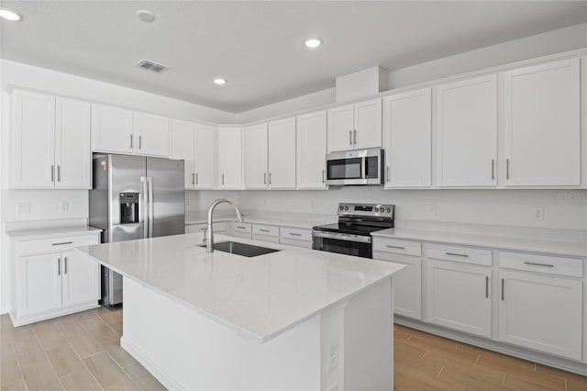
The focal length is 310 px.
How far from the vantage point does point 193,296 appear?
4.26ft

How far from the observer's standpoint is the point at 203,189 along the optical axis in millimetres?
4820

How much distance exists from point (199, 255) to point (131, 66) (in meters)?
2.62

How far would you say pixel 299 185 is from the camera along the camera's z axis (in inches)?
169

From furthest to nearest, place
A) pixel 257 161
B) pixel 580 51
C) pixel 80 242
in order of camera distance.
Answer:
pixel 257 161 > pixel 80 242 > pixel 580 51

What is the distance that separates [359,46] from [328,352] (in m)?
2.79

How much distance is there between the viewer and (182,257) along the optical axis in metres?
2.04

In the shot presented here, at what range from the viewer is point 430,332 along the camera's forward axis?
9.53 ft

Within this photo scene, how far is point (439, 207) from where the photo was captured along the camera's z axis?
3.32 meters

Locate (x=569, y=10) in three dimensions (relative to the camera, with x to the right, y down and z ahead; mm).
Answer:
(2186, -1466, 2436)

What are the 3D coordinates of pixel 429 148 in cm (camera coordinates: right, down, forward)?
(138, -48, 311)

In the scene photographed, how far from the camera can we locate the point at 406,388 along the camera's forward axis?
6.81 ft

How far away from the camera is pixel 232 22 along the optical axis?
2.60 meters

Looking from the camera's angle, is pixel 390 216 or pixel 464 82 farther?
pixel 390 216

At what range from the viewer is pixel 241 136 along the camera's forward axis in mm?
5012

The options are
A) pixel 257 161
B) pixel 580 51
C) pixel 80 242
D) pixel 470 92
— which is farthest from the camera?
pixel 257 161

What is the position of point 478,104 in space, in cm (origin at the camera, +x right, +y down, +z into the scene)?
(169, -84, 282)

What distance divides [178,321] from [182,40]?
8.08ft

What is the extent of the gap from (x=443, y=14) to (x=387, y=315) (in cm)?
237

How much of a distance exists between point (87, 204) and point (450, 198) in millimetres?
4335

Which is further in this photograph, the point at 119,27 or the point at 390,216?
the point at 390,216

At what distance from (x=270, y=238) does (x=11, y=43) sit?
3.47 m
